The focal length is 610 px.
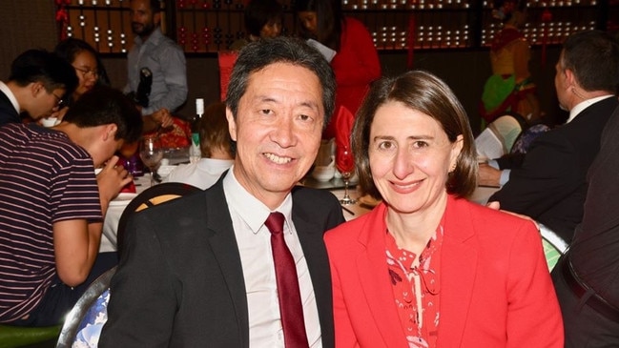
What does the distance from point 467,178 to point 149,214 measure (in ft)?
2.88

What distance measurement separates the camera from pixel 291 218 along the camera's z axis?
175cm

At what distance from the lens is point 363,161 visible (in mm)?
1832

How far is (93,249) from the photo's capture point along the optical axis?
2.53 metres

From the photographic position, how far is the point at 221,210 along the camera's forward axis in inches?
62.7

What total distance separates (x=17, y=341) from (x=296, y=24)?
20.9ft

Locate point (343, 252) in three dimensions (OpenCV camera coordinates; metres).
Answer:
(0.10, 0.22, 1.70)

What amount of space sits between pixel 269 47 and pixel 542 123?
3.01m

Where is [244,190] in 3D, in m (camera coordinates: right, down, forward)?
(-0.17, 0.04, 1.66)

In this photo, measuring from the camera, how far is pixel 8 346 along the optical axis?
8.21ft

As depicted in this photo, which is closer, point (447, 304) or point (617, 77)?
point (447, 304)

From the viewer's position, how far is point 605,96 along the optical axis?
2.84 metres

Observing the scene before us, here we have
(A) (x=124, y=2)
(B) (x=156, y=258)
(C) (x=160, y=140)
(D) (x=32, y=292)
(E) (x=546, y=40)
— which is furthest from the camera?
(E) (x=546, y=40)

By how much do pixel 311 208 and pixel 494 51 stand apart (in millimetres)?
5184

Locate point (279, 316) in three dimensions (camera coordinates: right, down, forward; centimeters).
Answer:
(-8, 37, 158)

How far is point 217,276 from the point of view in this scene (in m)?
1.50

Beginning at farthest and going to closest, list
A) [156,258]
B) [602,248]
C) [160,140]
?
[160,140]
[602,248]
[156,258]

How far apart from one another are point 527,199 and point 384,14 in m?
6.27

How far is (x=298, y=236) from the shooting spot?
1.72 metres

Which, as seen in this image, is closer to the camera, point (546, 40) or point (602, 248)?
point (602, 248)

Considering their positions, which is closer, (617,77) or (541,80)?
(617,77)

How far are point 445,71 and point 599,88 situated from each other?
19.8 ft

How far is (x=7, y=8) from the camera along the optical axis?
21.6 feet
